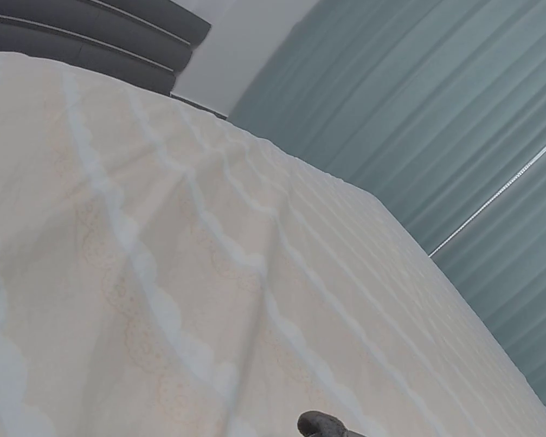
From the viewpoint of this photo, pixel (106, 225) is 15.4 centimeters away.
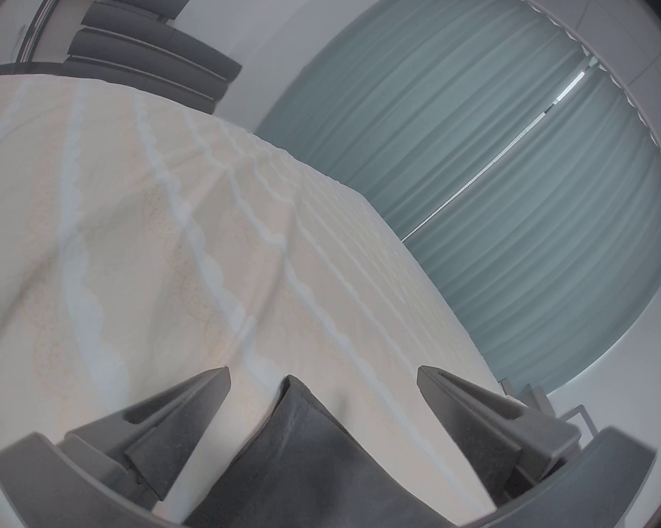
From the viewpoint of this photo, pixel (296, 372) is 11.8 centimeters away.
